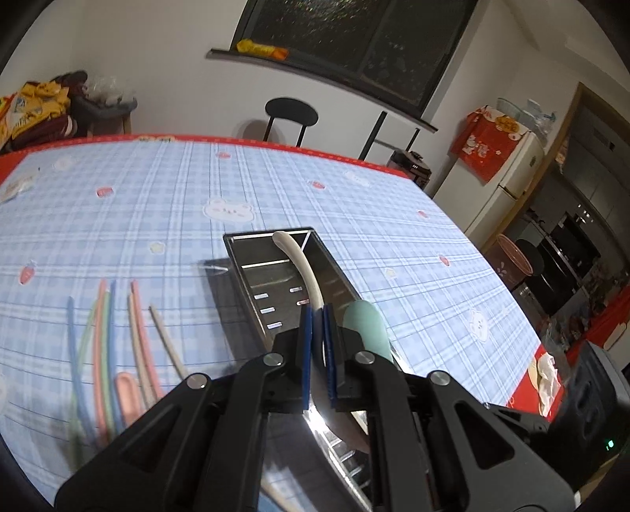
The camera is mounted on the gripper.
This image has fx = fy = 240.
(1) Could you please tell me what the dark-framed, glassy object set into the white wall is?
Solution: It is a window with dark panes.
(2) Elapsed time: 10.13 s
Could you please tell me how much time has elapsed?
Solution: The elapsed time is 10.13 s.
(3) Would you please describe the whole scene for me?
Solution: A black gripper reaches over a table spread with a light blue checked cloth, where a slotted metal tray and several long, thin colored items are laid out. Behind the table are white walls, a dark window, a black chair and a white refrigerator with a red cover, and a doorway on the right leads to a kitchen area.
(4) Point [472, 304] and point [462, 94]: which of them is farther from the lens?
Solution: point [462, 94]
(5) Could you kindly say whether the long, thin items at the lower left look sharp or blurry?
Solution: Somewhat blurry.
(6) how far away is point [449, 276] from the black chair at [291, 114]
Solution: 0.942 metres
